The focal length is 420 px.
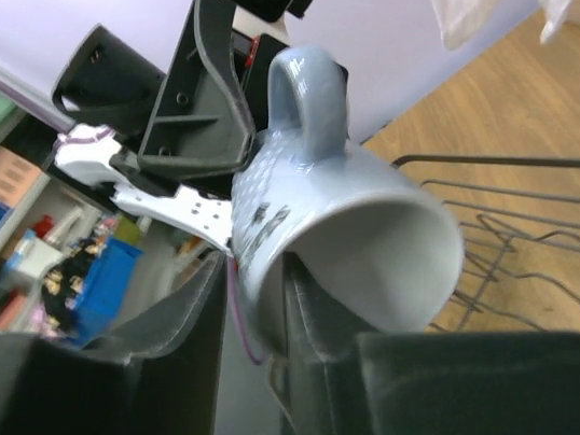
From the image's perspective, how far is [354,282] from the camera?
0.16 metres

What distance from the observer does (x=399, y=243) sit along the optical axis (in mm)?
150

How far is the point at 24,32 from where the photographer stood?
25.39 inches

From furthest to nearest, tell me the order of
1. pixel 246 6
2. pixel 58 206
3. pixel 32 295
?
1. pixel 58 206
2. pixel 32 295
3. pixel 246 6

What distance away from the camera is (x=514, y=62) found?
0.53 m

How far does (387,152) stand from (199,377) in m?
0.59

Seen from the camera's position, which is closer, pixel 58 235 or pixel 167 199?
pixel 167 199

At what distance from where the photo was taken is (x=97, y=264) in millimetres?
2077

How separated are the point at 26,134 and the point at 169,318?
2.88m

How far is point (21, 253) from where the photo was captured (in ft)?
6.58

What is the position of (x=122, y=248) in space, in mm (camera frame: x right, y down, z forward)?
(-890, 163, 2210)

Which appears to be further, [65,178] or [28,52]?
[28,52]

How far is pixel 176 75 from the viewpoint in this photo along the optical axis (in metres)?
0.21

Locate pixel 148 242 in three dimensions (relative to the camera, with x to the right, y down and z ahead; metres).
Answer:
(-0.838, 0.150, 2.469)

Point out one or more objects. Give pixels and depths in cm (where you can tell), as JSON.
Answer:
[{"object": "grey mug", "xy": [355, 225]}, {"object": "dish rack", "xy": [527, 225], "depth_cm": 40.2}]

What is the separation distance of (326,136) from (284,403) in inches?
18.19

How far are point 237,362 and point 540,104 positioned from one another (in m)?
0.52

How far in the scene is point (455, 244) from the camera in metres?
0.13
